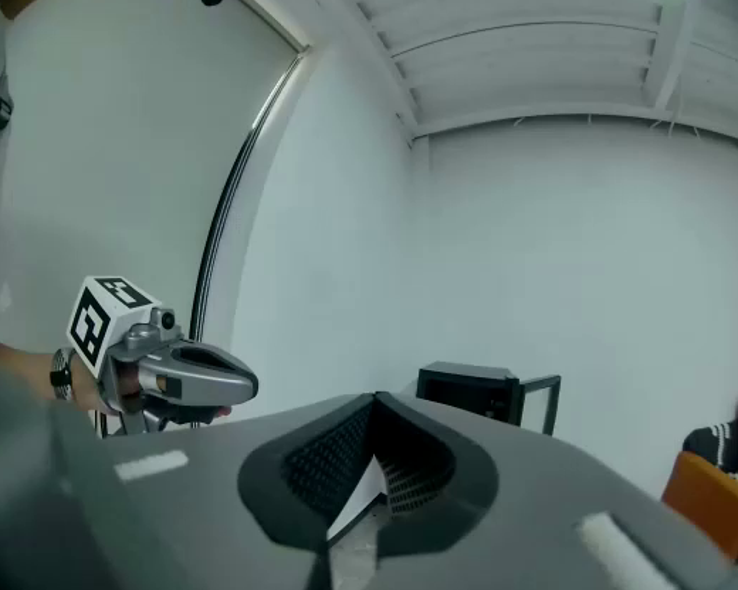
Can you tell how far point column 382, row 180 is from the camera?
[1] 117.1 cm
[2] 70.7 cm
[1]
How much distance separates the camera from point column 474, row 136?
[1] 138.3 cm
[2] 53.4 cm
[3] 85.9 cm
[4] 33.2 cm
[1]
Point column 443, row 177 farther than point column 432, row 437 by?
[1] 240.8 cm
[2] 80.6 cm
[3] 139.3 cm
[3]
